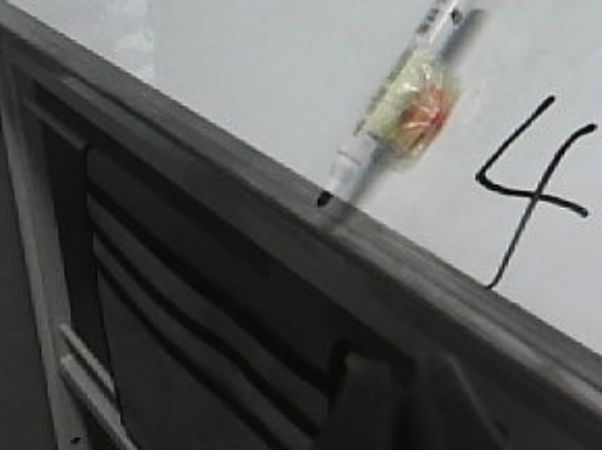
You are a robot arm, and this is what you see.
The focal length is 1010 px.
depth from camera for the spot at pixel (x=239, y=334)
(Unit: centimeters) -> 71.1 cm
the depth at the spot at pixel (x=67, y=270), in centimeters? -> 115.8 cm
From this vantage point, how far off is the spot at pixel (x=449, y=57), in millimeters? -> 474 mm
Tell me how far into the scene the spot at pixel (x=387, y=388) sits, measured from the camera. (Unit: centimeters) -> 10.4 cm
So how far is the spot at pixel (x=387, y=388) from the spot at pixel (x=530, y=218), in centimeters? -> 30.6 cm
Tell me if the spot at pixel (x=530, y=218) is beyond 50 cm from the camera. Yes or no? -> no
